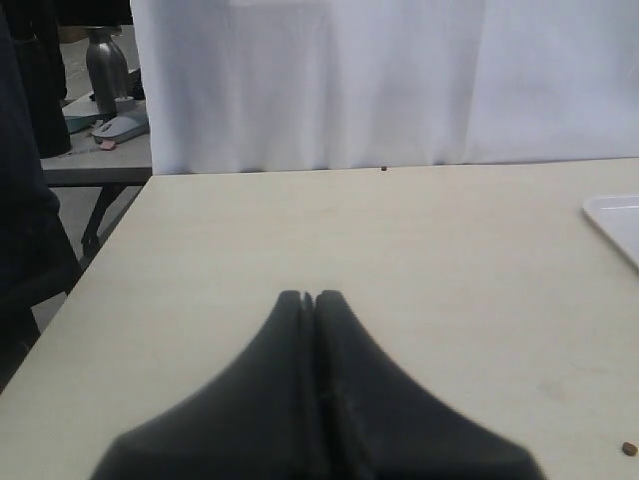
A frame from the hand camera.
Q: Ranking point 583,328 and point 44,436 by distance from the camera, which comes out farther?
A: point 583,328
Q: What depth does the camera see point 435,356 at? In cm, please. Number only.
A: 37.4
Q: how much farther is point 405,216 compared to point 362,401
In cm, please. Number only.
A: 49.4
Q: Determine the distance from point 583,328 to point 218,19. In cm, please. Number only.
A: 50.0
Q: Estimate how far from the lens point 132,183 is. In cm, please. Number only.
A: 79.1
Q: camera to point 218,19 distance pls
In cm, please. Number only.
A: 58.8
